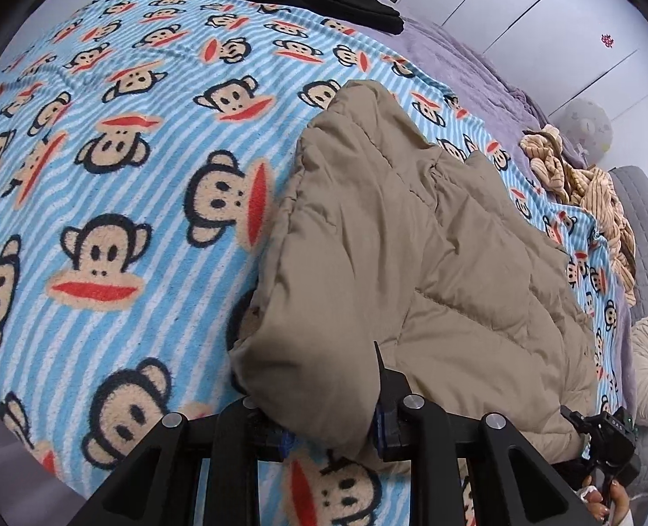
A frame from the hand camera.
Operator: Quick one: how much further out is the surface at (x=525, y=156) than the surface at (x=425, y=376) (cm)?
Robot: 44.5cm.
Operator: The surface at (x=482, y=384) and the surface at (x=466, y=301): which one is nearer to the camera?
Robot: The surface at (x=482, y=384).
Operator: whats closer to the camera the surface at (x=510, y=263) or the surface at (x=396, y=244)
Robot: The surface at (x=396, y=244).
